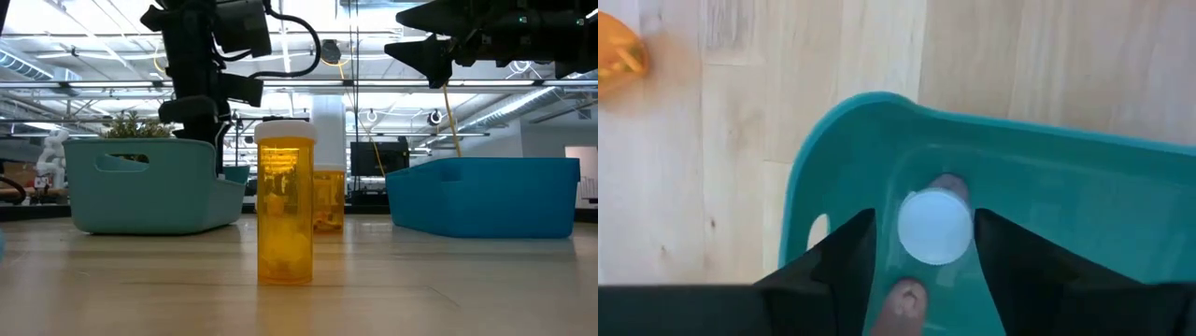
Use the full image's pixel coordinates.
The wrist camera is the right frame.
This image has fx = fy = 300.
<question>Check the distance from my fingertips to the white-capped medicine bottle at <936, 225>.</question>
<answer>About 7 millimeters.</answer>
